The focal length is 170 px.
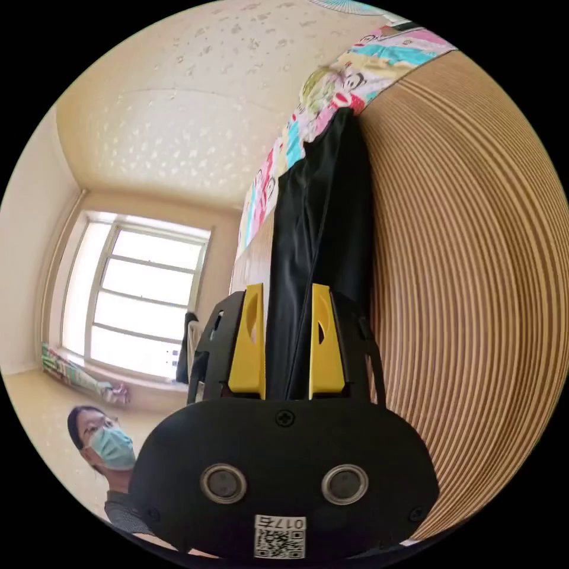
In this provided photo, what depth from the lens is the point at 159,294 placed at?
5.526 ft

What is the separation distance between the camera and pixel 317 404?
0.155 feet

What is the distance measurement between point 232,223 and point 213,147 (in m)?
1.019

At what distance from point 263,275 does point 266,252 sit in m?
0.119

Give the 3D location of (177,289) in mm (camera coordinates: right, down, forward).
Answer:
(-1332, -3, 1792)

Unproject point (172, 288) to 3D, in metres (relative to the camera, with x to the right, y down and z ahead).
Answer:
(-1.391, -0.018, 1.770)

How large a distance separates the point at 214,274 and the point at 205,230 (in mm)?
590

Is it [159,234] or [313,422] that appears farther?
[159,234]

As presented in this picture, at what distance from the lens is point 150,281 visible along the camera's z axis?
5.431 feet

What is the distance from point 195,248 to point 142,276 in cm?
80.2

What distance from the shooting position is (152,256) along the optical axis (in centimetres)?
169.9

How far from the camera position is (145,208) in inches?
60.23

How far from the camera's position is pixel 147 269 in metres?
1.653

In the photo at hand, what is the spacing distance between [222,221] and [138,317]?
1.619 meters

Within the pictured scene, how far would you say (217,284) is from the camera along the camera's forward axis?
1.885 metres

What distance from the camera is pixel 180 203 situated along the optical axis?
174.6 cm

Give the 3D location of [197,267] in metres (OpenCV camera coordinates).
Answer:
(-1.137, -0.293, 1.944)

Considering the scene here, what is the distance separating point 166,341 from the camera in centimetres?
160.7

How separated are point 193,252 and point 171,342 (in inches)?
45.88

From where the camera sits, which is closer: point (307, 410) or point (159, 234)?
point (307, 410)
